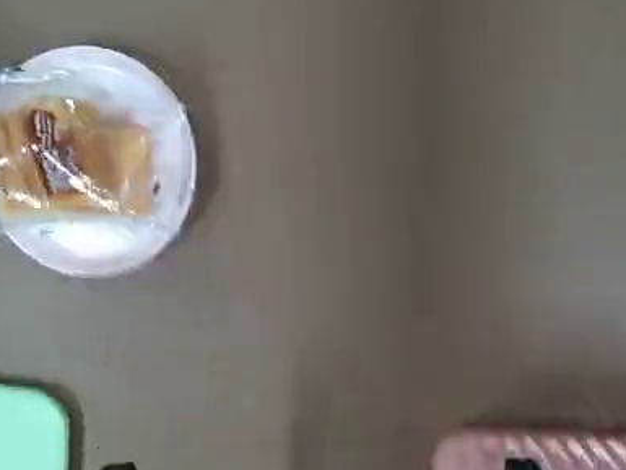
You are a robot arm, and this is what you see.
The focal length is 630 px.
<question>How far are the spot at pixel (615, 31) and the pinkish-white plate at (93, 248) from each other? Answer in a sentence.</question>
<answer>In the real scene, the spot at pixel (615, 31) and the pinkish-white plate at (93, 248) are separated by 456 mm, point to point.</answer>
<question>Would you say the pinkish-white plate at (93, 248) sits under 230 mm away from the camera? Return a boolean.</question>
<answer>False</answer>
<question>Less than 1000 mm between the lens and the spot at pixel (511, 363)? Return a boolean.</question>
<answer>True</answer>
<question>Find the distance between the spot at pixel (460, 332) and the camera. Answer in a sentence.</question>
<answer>The range from the camera to the spot at pixel (460, 332) is 509 mm.</answer>
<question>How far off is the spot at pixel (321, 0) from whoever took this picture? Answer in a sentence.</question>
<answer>The picture puts the spot at pixel (321, 0) at a depth of 499 mm.</answer>
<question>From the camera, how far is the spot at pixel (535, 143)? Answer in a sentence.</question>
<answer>The distance between the lens and the spot at pixel (535, 143) is 483 mm.</answer>
